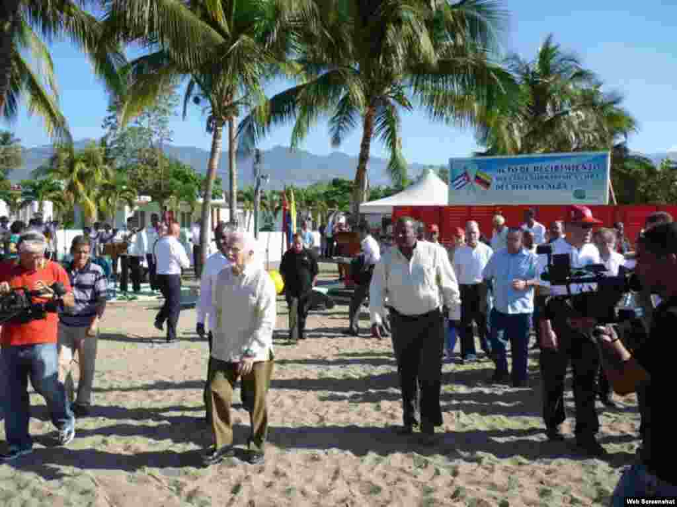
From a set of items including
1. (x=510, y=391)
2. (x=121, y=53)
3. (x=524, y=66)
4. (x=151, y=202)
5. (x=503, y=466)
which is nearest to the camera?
(x=503, y=466)

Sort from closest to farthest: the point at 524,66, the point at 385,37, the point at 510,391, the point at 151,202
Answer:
the point at 510,391
the point at 385,37
the point at 524,66
the point at 151,202

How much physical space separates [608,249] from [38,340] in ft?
19.0

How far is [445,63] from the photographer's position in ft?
53.4

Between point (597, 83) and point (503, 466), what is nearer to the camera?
point (503, 466)

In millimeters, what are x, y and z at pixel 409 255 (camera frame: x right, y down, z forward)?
(616, 20, 5406)

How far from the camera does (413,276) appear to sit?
535 centimetres

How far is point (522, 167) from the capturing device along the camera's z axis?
16328 mm

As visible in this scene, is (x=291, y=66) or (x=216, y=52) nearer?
(x=216, y=52)

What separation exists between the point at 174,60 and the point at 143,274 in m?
7.21

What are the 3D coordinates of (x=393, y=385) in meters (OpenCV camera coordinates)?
(0.65, 1.58, 7.46)

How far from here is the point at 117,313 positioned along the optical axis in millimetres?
13203

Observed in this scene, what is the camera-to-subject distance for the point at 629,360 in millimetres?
2217

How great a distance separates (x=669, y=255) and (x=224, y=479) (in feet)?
11.7

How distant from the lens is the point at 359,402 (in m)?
6.73

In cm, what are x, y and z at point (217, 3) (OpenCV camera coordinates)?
(-262, -543, 1354)

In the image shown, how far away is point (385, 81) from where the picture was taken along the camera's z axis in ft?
53.9

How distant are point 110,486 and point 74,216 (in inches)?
1606

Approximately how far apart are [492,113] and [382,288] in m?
12.3

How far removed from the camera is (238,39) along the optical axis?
47.1ft

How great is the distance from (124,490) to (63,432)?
1.15m

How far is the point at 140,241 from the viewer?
51.7 feet

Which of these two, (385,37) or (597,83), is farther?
(597,83)
